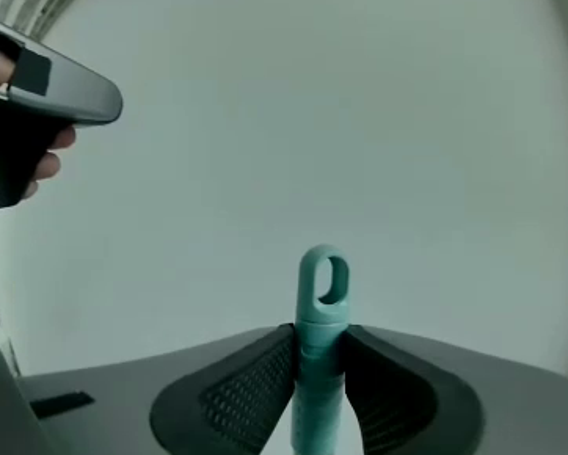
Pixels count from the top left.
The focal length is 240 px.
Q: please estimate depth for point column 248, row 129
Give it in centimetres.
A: 23 cm
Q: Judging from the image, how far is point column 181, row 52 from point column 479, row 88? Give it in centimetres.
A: 38 cm
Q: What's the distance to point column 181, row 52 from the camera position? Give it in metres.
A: 0.28 m
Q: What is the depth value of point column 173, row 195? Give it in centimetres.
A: 27 cm
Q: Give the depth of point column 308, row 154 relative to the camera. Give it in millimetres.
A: 203 mm
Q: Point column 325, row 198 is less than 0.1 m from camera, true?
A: Nope
